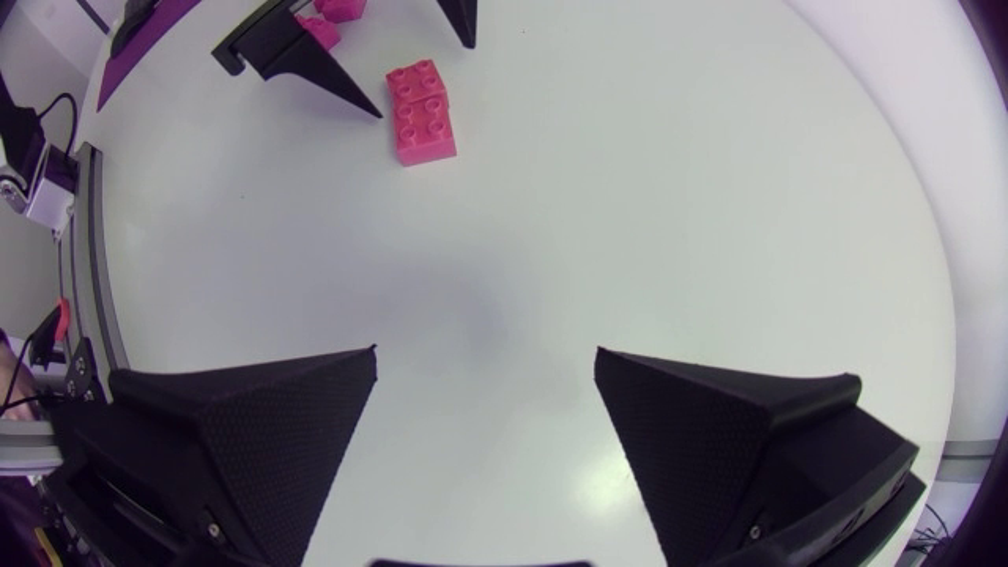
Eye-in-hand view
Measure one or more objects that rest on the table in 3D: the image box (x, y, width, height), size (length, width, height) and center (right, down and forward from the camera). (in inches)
pink toy brick: [394, 94, 63, 71], [1.3, 1.3, 0.8], [-1.8, -3.4, 7.4] in

